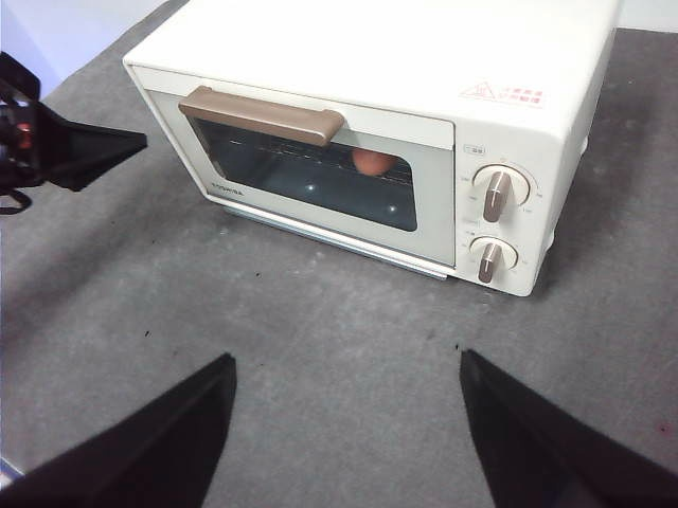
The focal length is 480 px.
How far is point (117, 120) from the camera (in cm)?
72.5
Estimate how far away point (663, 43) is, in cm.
61.5
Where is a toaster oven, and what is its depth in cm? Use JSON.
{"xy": [408, 134], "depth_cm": 32.1}
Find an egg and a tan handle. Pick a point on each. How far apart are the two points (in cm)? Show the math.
Egg: pixel (371, 163), depth ≈ 40.3 cm
Tan handle: pixel (307, 126), depth ≈ 32.9 cm
Gap across the image ≈ 4.9 cm
Depth gap = 40.3 − 32.9 = 7.4 cm
Total distance = √(gap across the image² + depth gap²) = √(4.9² + 7.4²) = 8.9 cm
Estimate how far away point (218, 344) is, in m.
0.460
